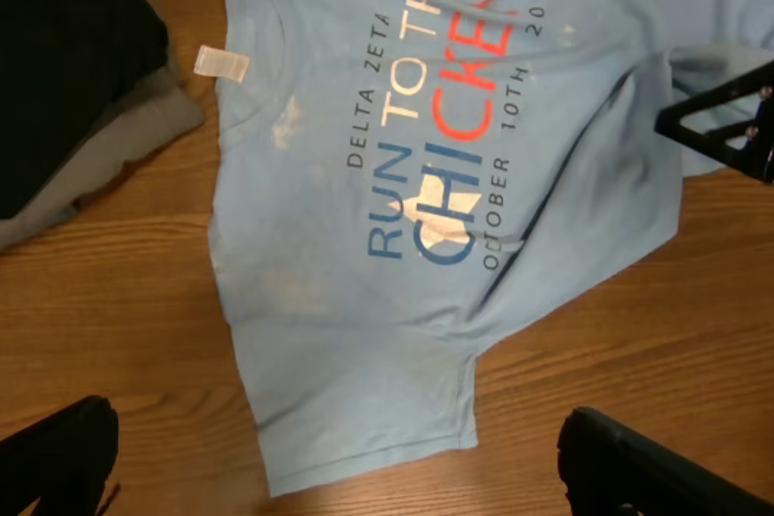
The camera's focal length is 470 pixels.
Prompt: Which way, left or right, should the robot turn its wrist to bring the small white tag at (222, 64) to the middle of the picture?
Response: left

Prompt: Suppose a fan blew on the black cloth at (5, 68) from the side that faces the centre of the picture. Which way would it get pushed, left or right?
Response: left

Prompt: If the gripper slid straight sideways into the small white tag at (222, 64), which side of the small white tag at (222, 64), as the camera sees it, would not take the hit, left or right?
Response: left

